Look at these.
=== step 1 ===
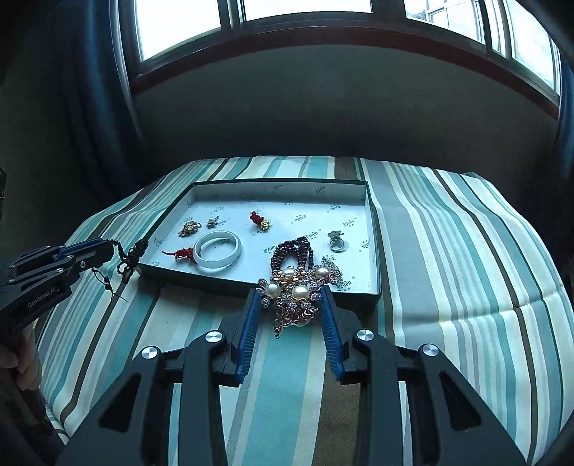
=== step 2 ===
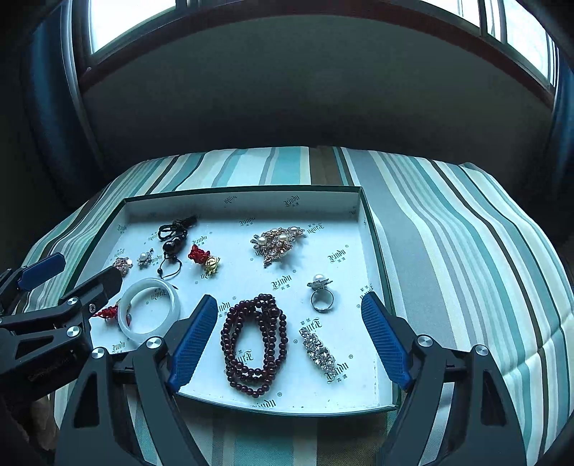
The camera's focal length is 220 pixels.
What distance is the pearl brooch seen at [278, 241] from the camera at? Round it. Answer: around 8 inches
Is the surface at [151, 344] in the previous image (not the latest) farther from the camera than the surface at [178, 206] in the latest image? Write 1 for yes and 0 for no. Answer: 0
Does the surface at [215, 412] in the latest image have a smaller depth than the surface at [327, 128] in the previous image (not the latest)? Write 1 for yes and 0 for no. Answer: 1
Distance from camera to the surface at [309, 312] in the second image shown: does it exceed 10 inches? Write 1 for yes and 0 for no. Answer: 0
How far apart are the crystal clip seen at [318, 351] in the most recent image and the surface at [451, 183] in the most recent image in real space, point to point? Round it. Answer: around 15 inches
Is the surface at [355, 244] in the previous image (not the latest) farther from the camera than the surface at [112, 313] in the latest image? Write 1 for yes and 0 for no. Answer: 1
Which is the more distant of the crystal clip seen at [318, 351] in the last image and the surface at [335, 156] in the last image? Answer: the surface at [335, 156] in the last image
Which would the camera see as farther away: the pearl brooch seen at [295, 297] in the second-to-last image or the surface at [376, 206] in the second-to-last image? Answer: the surface at [376, 206] in the second-to-last image
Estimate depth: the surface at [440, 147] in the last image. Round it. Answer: around 23 inches
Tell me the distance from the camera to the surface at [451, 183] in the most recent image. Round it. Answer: around 13 inches
